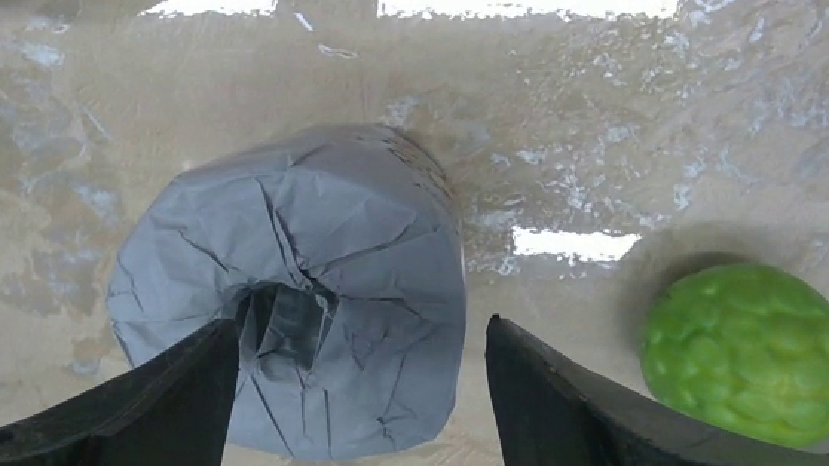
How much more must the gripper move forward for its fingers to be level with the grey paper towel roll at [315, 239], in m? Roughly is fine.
Close to 0.03 meters.
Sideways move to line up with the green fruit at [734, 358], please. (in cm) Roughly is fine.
That's 14 centimeters to the right.
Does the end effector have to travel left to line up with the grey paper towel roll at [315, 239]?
yes
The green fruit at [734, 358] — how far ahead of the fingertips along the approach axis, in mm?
25 millimeters more.
